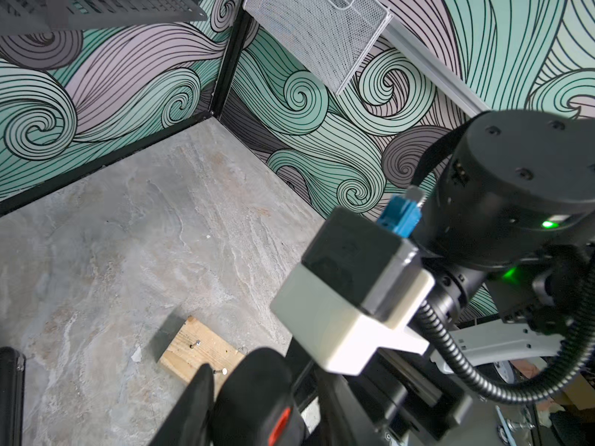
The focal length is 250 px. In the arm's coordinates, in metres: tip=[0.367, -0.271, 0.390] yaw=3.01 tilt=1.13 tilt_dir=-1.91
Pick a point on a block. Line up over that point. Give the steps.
Block: at (185, 356)
Spot straight below the gripper: (266, 369)
Gap right in the image ≈ 0.011 m, ignoring height (the point only appears left of the landing spot because of the viewpoint)
Gap up in the image ≈ 0.059 m
Image right, in the arm's axes = (cos(yaw), sin(yaw)) = (cos(3.01), sin(3.01)) = (-0.991, 0.131)
Image up, in the arm's axes = (-sin(yaw), cos(yaw)) = (-0.131, -0.991)
Move = gap right × image right + gap up × image up = 0.011 × (-0.991, 0.131) + 0.059 × (-0.131, -0.991) = (-0.019, -0.057) m
Target = tip + move = (0.367, -0.271) + (-0.019, -0.057) = (0.348, -0.328) m
Distance to move = √((-0.019)² + (-0.057)²) = 0.060 m
Lined up before the move (within 0.02 m)? 0.060 ≥ 0.02, so no
